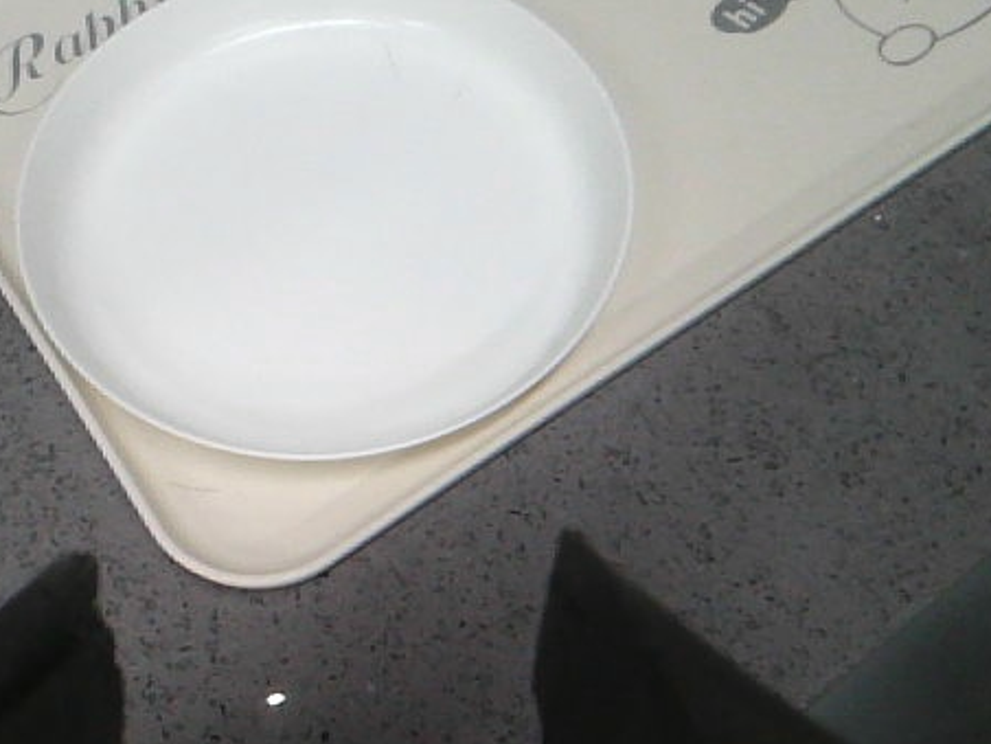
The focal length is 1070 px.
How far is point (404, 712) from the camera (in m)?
0.266
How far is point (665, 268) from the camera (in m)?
0.319
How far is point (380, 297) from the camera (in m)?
0.319
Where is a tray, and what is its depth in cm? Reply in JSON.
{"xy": [786, 66], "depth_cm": 35.0}
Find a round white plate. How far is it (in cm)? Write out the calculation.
Pixel: (327, 194)
Opposite edges: (20, 209), (630, 209)
Size in the image = 630 - 20 = 610 px
Actual size: about 18.0 cm
Depth = focal length * actual size / size in the image = 1070 * 18.0 / 610 = 31.6 cm
